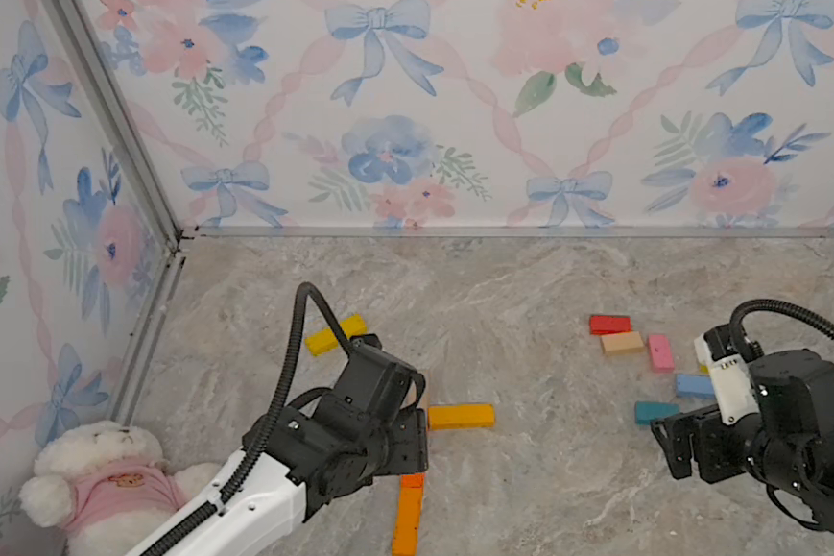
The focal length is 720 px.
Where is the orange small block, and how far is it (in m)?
(407, 530), 0.896 m
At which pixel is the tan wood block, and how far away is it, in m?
(615, 343), 1.071 m
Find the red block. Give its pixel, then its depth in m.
(600, 324), 1.109 m
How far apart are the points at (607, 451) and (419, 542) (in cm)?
28.0
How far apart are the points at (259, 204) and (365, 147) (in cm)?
22.5
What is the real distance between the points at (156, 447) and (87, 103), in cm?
49.5
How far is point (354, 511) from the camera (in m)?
0.915
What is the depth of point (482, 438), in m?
0.984
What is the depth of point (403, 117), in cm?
109.1
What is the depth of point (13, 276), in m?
0.843
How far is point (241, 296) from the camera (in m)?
1.144
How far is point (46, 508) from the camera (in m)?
0.772
